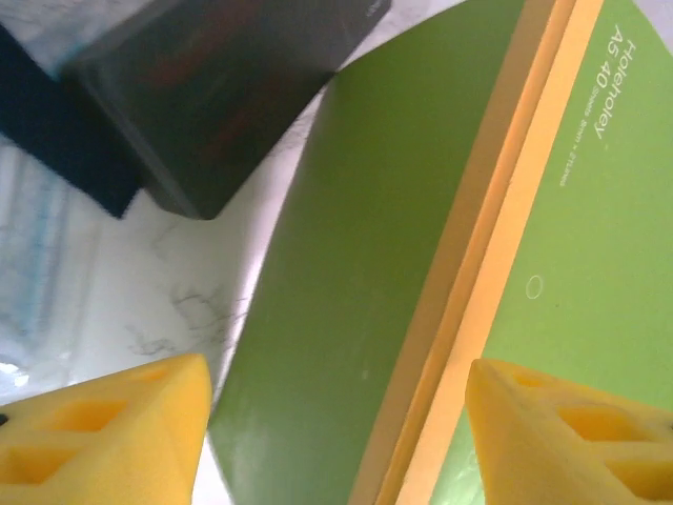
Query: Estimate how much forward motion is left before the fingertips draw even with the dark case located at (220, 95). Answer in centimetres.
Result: ~9.7 centimetres
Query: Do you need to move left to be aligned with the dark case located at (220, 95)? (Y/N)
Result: Y
